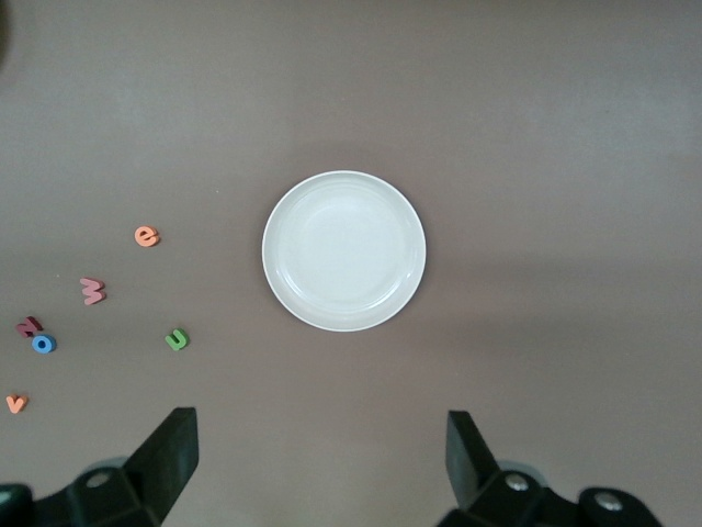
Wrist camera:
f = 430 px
From where the picture was taken, the surface at (455, 115) is about 504 millimetres away.
Looking at the surface at (361, 502) and the surface at (159, 42), the camera sits closer to the surface at (159, 42).
The surface at (34, 377) lies at a distance from the surface at (317, 325) of about 402 millimetres.
The surface at (340, 416) sits 585 millimetres from the camera.
In this image, the depth of the surface at (170, 221) is roughly 533 millimetres.
The surface at (34, 377) lies at roughly 578 millimetres from the camera.
Relative to the camera, the surface at (317, 325) sits at a depth of 541 millimetres.
